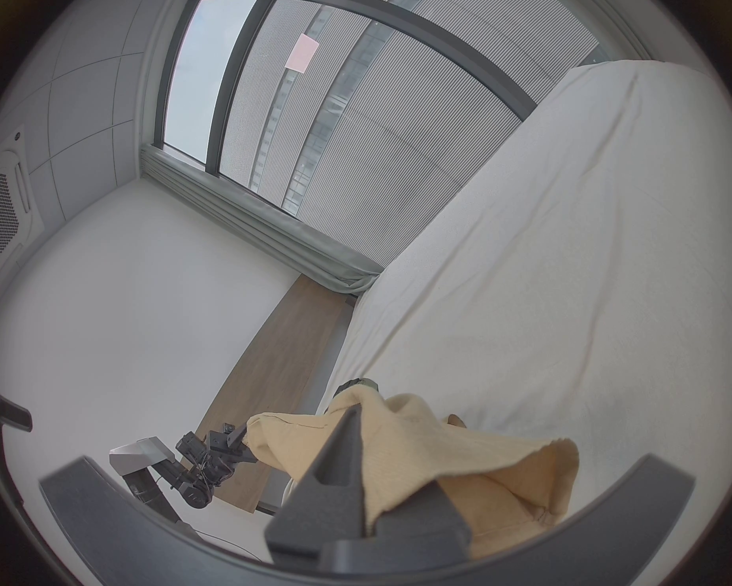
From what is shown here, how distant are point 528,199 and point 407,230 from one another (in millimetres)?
893

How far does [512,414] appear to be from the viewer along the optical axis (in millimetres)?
222

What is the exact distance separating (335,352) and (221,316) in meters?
0.739

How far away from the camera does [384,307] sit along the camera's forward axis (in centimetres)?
94.9

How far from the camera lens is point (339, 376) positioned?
93.7 centimetres

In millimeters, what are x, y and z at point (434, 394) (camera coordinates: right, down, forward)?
(142, 210, 385)

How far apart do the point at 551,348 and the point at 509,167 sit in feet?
2.237

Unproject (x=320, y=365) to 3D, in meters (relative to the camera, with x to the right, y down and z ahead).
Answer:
(-0.266, 0.428, 1.149)

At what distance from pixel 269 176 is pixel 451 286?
139.7 centimetres

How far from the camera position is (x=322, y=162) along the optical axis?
112.5 centimetres

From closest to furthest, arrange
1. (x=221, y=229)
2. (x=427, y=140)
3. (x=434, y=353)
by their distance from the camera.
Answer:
1. (x=434, y=353)
2. (x=427, y=140)
3. (x=221, y=229)

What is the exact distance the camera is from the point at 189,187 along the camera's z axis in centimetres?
117.7

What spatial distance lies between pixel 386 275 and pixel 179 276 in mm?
1365

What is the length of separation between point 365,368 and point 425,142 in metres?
1.164

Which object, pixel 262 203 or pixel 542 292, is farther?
pixel 262 203

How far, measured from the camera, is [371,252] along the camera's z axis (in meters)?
1.443

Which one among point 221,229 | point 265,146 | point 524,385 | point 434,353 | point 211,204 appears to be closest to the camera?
point 524,385

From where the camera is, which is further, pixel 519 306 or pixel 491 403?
pixel 519 306

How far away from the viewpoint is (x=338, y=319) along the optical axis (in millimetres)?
1397

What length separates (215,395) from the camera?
811 mm

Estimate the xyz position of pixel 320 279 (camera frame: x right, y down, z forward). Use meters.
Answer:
(-0.321, -0.094, 1.438)

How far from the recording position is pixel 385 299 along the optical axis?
1004 mm
